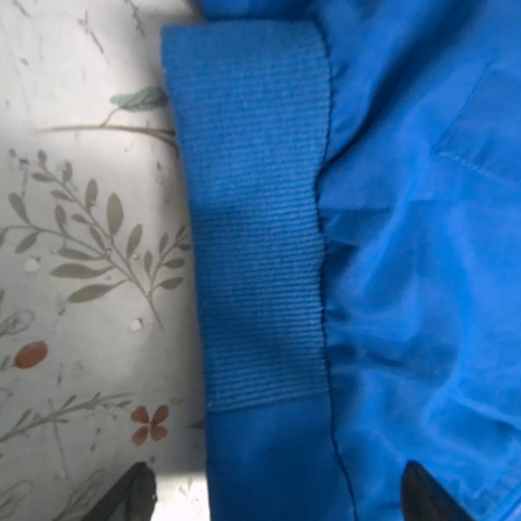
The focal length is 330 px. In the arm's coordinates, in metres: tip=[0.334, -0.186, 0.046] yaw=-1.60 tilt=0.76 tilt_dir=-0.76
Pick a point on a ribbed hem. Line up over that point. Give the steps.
Ribbed hem: pixel (257, 225)
Where the gripper would land: (274, 477)
Offset right in the picture ~ -0.006 m
Offset up in the picture ~ 0.067 m
Picture right, in the arm's axes = (cos(yaw), sin(yaw)) = (cos(-1.60), sin(-1.60)) = (-0.029, -1.000)
Picture up, in the arm's axes = (-sin(yaw), cos(yaw)) = (1.000, -0.029)
Move = offset right * picture right + offset up * picture up = -0.006 * (-0.029, -1.000) + 0.067 * (1.000, -0.029) = (0.067, 0.004) m
New position = tip + move = (0.334, -0.186) + (0.067, 0.004) = (0.401, -0.182) m
Distance to move = sqrt(0.067**2 + 0.004**2) = 0.067 m
Lined up before moving (within 0.02 m)? 0.067 >= 0.02, so no
